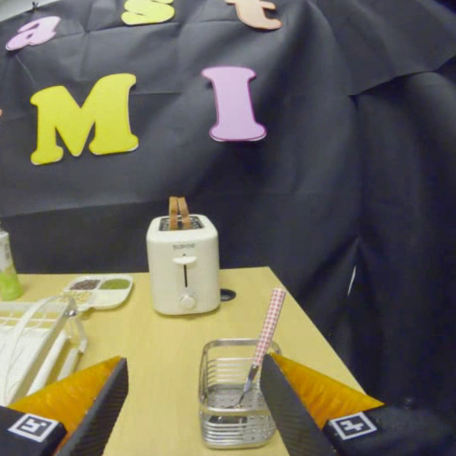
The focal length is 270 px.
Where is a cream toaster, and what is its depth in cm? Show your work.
Position in the image: (179, 237)
Edge pixels: (148, 259), (218, 255)
Apparent span = √((218 - 148)² + (259 - 255)²) = 70 px
Real span ≈ 11.5 cm
Depth = focal length × real span / apparent span = 270 × 11.5 / 70 = 44.4 cm
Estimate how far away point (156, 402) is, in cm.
26.5
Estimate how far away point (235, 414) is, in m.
0.175
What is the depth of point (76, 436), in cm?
6.4
